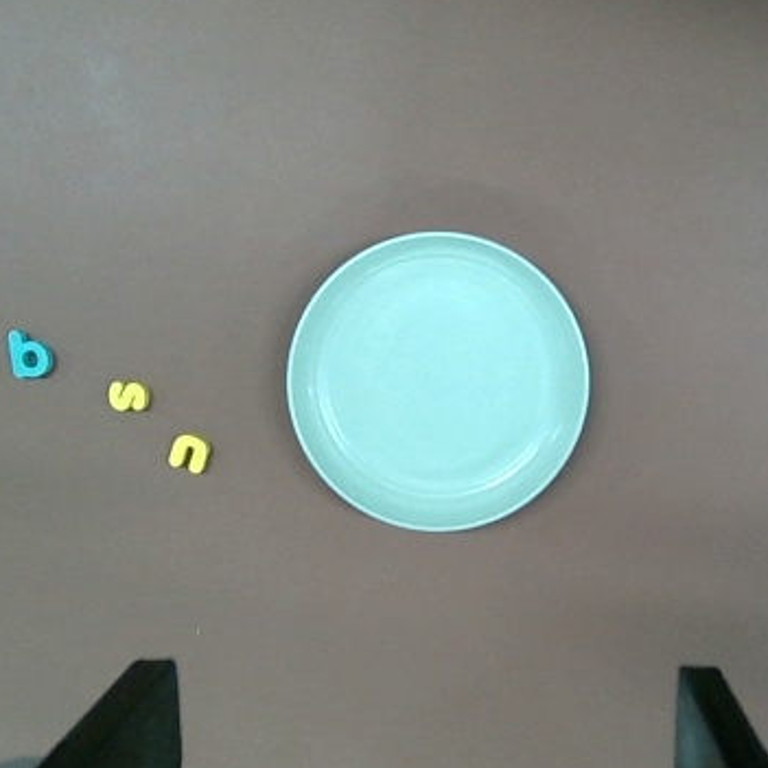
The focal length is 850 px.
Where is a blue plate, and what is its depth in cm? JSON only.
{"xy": [438, 355], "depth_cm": 57.6}
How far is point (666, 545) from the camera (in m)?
0.60
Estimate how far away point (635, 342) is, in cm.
58.4
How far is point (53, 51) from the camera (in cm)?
55.0
